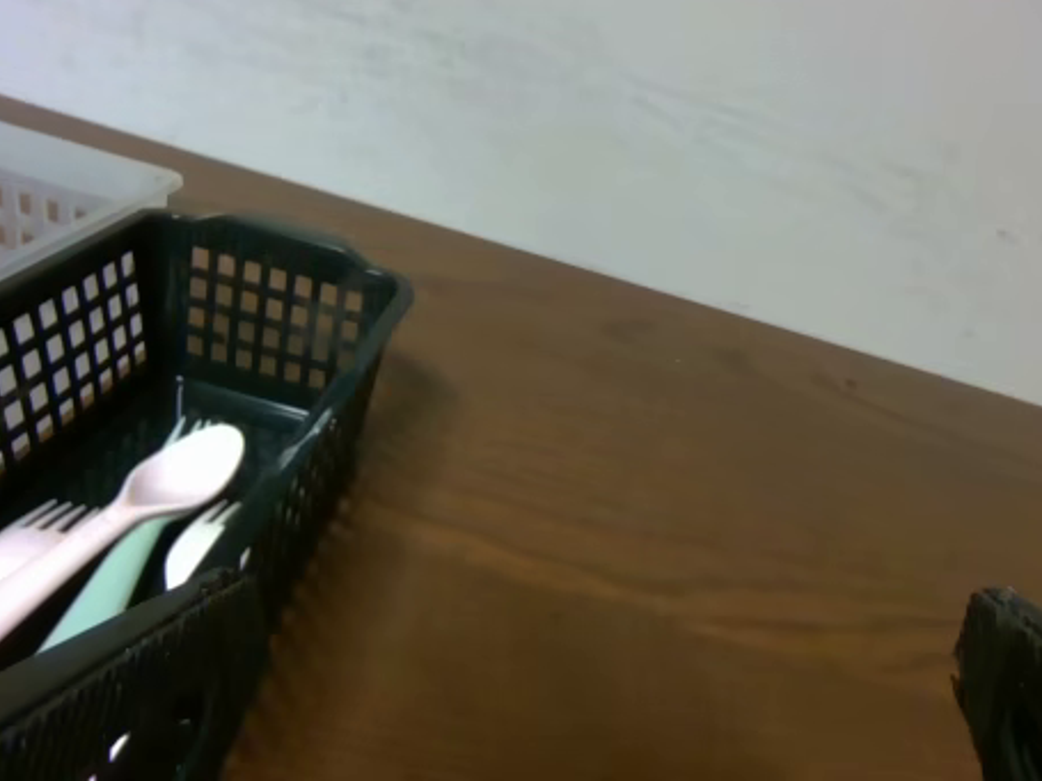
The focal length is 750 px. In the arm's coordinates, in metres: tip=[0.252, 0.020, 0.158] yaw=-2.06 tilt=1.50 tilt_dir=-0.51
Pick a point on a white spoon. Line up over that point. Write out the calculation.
White spoon: pixel (186, 472)
Where the gripper would land: below the picture
Error right in the picture ≈ -0.140 m
Error up in the picture ≈ 0.167 m
Picture right, in the arm's axes = (cos(yaw), sin(yaw)) = (cos(-2.06), sin(-2.06)) = (-0.470, -0.883)
Picture up, in the arm's axes = (-sin(yaw), cos(yaw)) = (0.883, -0.470)
Move = error right × picture right + error up × picture up = -0.140 × (-0.470, -0.883) + 0.167 × (0.883, -0.470) = (0.213, 0.045) m
Target = tip + move = (0.252, 0.020) + (0.213, 0.045) = (0.465, 0.065) m
Distance to move = √(0.213² + 0.045²) = 0.218 m
Lined up to begin with (within 0.02 m)? 0.218 ≥ 0.02, so no
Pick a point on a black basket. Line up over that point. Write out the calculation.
Black basket: pixel (216, 319)
Where the gripper would land: below the picture
Error right in the picture ≈ -0.162 m
Error up in the picture ≈ 0.245 m
Picture right, in the arm's axes = (cos(yaw), sin(yaw)) = (cos(-2.06), sin(-2.06)) = (-0.470, -0.883)
Picture up, in the arm's axes = (-sin(yaw), cos(yaw)) = (0.883, -0.470)
Move = error right × picture right + error up × picture up = -0.162 × (-0.470, -0.883) + 0.245 × (0.883, -0.470) = (0.292, 0.028) m
Target = tip + move = (0.252, 0.020) + (0.292, 0.028) = (0.544, 0.048) m
Distance to move = √(0.292² + 0.028²) = 0.293 m
Lined up to begin with (within 0.02 m)? 0.293 ≥ 0.02, so no
